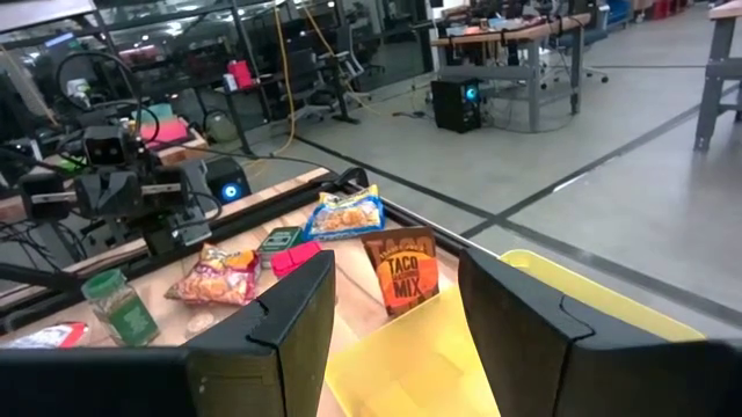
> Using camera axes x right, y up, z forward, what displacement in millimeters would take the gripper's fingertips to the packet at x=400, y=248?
(24, -28, 303)
